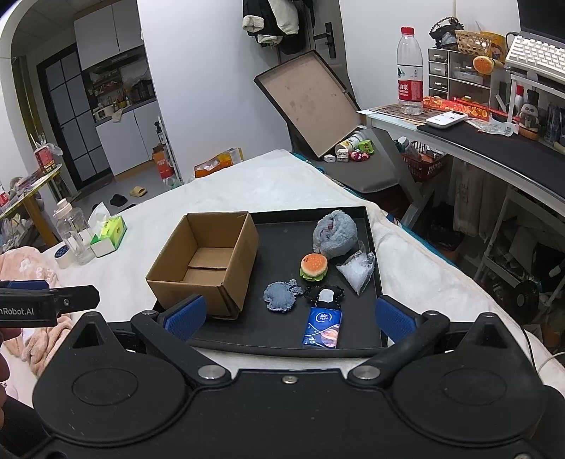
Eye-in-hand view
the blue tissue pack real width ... 5.1cm
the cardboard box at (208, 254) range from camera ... 58.0cm
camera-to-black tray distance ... 42.4cm
